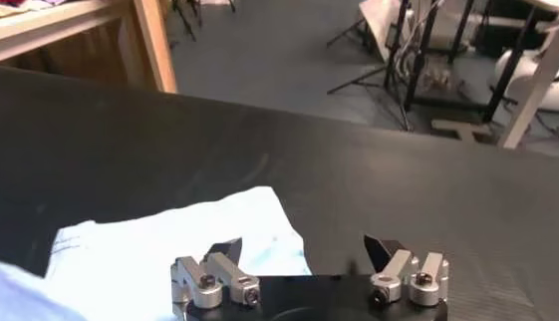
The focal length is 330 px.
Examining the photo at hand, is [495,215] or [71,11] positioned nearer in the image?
[495,215]

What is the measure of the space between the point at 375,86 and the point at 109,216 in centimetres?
227.8

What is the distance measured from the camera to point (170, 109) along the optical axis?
38.8 centimetres

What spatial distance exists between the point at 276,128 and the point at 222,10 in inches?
156.81

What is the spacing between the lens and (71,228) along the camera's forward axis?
0.240 m

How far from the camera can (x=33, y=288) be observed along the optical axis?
19.5cm

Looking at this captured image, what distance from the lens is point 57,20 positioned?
2.416 feet

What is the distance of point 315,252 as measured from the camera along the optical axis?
0.231 m

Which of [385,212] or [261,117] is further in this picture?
[261,117]

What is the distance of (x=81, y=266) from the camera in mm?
216

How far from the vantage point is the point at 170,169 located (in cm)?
30.1

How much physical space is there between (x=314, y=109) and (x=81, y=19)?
1.435 m

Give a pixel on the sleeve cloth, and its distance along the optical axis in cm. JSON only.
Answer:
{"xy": [148, 257], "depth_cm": 22.3}

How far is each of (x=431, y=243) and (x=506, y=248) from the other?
0.180 ft

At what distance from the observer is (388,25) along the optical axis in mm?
2753

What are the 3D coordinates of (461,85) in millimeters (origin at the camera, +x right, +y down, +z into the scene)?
(1363, -561, 2406)

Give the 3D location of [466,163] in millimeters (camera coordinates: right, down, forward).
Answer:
(182, 3, 311)

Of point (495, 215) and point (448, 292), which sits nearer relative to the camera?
point (448, 292)
